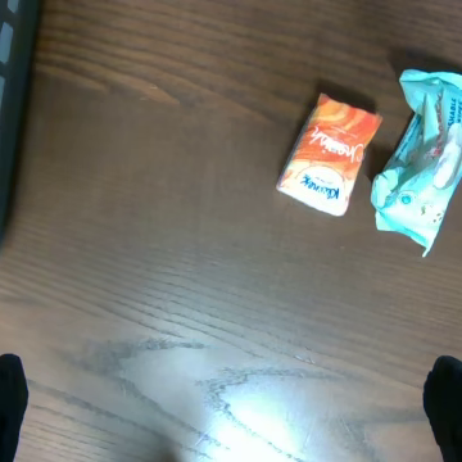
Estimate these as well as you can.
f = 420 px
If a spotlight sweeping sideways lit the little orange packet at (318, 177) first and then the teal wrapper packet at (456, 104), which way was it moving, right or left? right
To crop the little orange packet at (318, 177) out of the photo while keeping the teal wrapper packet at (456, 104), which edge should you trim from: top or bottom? bottom
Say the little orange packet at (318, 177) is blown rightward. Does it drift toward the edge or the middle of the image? the edge
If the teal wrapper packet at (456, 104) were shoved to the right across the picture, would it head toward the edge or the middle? the edge
